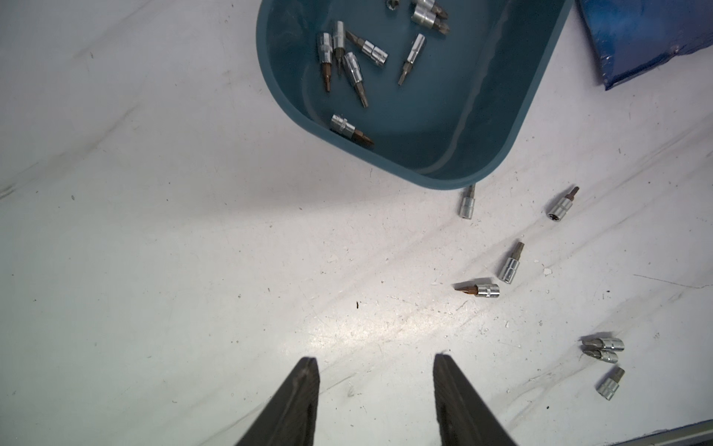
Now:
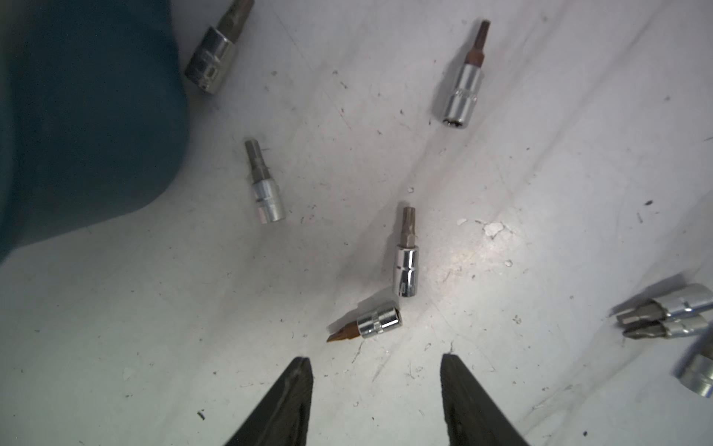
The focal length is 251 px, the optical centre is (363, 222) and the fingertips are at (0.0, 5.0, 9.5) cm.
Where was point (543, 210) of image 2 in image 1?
[569, 273]
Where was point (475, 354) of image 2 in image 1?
[515, 333]
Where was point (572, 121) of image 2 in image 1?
[591, 241]
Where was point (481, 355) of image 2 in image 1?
[517, 335]
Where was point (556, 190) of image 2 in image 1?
[577, 267]
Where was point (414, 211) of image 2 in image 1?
[523, 245]
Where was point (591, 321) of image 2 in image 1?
[570, 339]
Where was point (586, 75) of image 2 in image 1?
[602, 225]
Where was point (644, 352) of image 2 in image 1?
[588, 367]
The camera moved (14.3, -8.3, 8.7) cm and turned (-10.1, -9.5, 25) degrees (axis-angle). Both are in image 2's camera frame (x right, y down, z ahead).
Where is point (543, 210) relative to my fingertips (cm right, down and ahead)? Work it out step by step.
In image 1: (569, 273)
Lens distortion: small
With the camera's turn undone = (569, 273) rotated by (10.1, 9.5, -25) degrees = (646, 116)
Disparity in x = 646 - 543 = 103 px
Pixels from centre = 646 - 363 = 283 px
Depth = (focal length × move right - pixels from centre × move ahead) / disparity = (251 × 14.3 - 283 × 8.7) / 103 = (3589.3 - 2462.1) / 103 = 1127.2 / 103 = 10.9 cm
Right of the camera = (x - centre x) × depth / focal length = (543 - 363) × 10.9 / 251 = 7.8 cm
Down from the camera = (y - centre y) × depth / focal length = (210 - 222) × 10.9 / 251 = -0.5 cm
From the fingertips = (right, down, depth) - fingertips = (7.8, -0.5, 10.9) - (0.0, 5.0, 9.5) = (7.8, -5.5, 1.4) cm
Between the fingers? no
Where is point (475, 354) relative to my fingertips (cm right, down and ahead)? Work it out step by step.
In image 1: (515, 333)
Lens distortion: small
With the camera's turn undone = (515, 333) rotated by (10.1, 9.5, -25) degrees = (598, 207)
Disparity in y = 207 - 354 = -147 px
Pixels from centre = 207 - 222 = -15 px
Depth = (focal length × move down - pixels from centre × move ahead) / disparity = (251 × (-8.3) - (-15) × 8.7) / (-147) = (-2083.3 - (-130.5)) / (-147) = -1952.8 / (-147) = 13.3 cm
Right of the camera ≈ 5.9 cm
Down from the camera ≈ 6.5 cm
From the fingertips = (right, down, depth) - fingertips = (5.9, 6.5, 13.3) - (0.0, 5.0, 9.5) = (5.9, 1.5, 3.8) cm
Between the fingers? no
